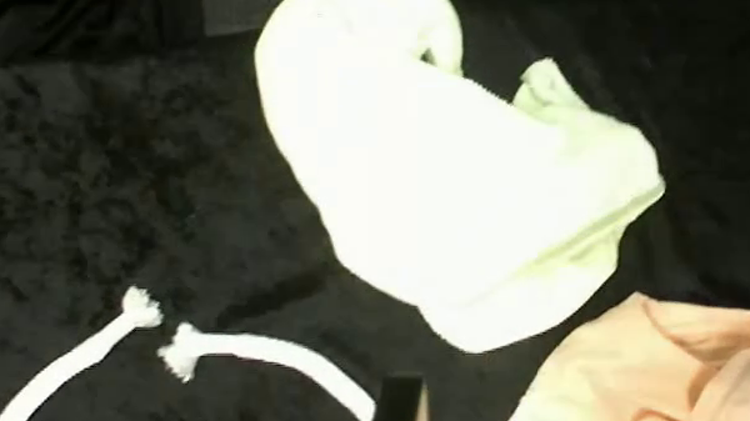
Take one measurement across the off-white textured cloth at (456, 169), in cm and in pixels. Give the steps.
Actual size ≈ 23.9 cm
Opposite edges: (264, 30), (606, 278)
Apparent size = √((606 − 264)² + (278 − 30)²) = 422 px
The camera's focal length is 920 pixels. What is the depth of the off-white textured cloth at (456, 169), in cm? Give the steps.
Depth = focal length × actual size / apparent size = 920 × 23.9 / 422 = 52.1 cm
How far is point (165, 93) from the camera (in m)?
0.547
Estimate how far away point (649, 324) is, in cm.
53.2
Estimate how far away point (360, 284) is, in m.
0.552
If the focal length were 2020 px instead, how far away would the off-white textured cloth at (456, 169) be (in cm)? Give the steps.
Depth = focal length × actual size / apparent size = 2020 × 23.9 / 422 = 114.4 cm
